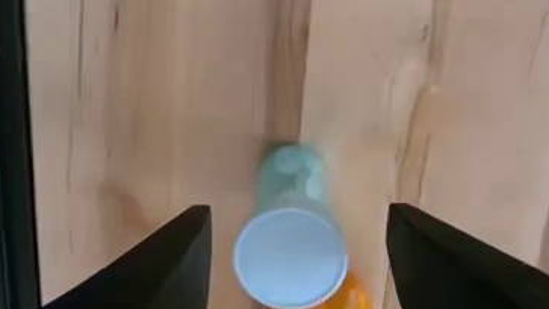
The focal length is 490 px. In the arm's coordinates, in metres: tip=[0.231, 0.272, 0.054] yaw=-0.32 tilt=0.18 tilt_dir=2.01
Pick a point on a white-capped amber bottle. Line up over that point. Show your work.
White-capped amber bottle: pixel (295, 284)
Where the gripper would land: (313, 155)
Gap right in the image ~ -0.004 m
Gap up in the image ~ -0.023 m
Image right, in the arm's axes = (cos(yaw), sin(yaw)) = (cos(-0.32), sin(-0.32)) = (0.949, -0.315)
Image up, in the arm's axes = (-sin(yaw), cos(yaw)) = (0.315, 0.949)
Move = gap right * image right + gap up * image up = -0.004 * (0.949, -0.315) + (-0.023) * (0.315, 0.949) = (-0.011, -0.021) m
New position = tip + move = (0.231, 0.272) + (-0.011, -0.021) = (0.220, 0.251) m
Length of the move = sqrt((-0.011)**2 + (-0.021)**2) = 0.024 m
Already lined up (within 0.02 m)? 0.024 >= 0.02, so no
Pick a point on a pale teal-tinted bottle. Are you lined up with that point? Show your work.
Pale teal-tinted bottle: pixel (291, 174)
Where the gripper would land: (313, 155)
Gap right in the image ~ -0.007 m
Gap up in the image ~ -0.004 m
Image right, in the arm's axes = (cos(yaw), sin(yaw)) = (cos(-0.32), sin(-0.32)) = (0.949, -0.315)
Image up, in the arm's axes = (-sin(yaw), cos(yaw)) = (0.315, 0.949)
Move = gap right * image right + gap up * image up = -0.007 * (0.949, -0.315) + (-0.004) * (0.315, 0.949) = (-0.008, -0.002) m
New position = tip + move = (0.231, 0.272) + (-0.008, -0.002) = (0.223, 0.270) m
Length of the move = sqrt((-0.008)**2 + (-0.002)**2) = 0.008 m
Lined up (within 0.02 m)? 0.008 < 0.02, so yes
